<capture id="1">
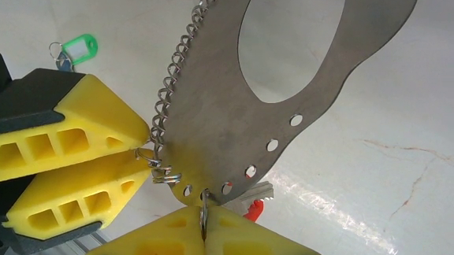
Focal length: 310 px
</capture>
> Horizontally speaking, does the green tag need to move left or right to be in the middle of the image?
right
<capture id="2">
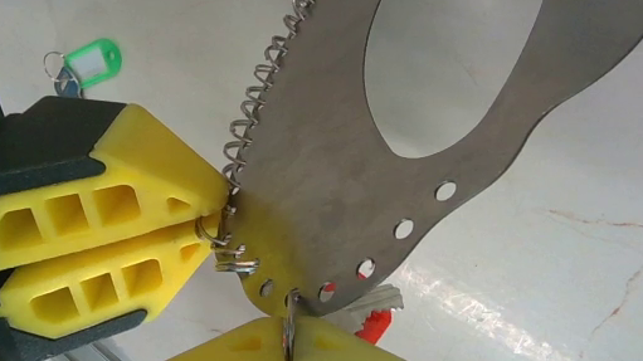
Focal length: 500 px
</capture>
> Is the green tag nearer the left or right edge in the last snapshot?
left
